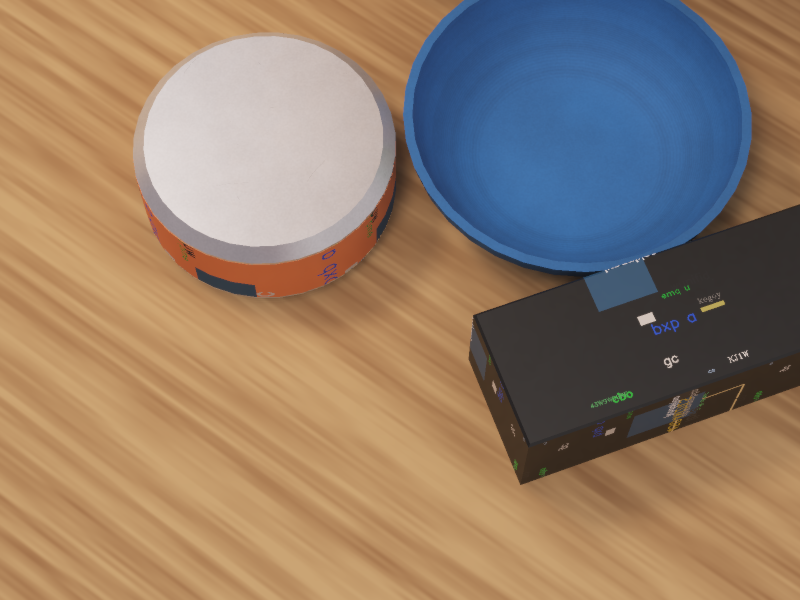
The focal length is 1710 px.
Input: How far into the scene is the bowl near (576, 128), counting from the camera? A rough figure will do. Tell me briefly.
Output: Along the camera's viewing axis, the bowl near (576, 128) is 59 centimeters out.
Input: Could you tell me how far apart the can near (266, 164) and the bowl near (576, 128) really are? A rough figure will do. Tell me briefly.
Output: The distance from the can near (266, 164) to the bowl near (576, 128) is 11 centimeters.
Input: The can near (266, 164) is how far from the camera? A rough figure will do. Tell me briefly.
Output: The distance from the camera to the can near (266, 164) is 55 centimeters.
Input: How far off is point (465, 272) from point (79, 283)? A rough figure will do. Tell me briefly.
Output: The estimated distance from point (465, 272) to point (79, 283) is 13 centimeters.
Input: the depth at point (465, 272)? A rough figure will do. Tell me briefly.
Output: The camera is separated from point (465, 272) by 57 centimeters.
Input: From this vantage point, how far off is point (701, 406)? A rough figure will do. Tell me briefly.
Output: From the lens, point (701, 406) is about 53 centimeters away.
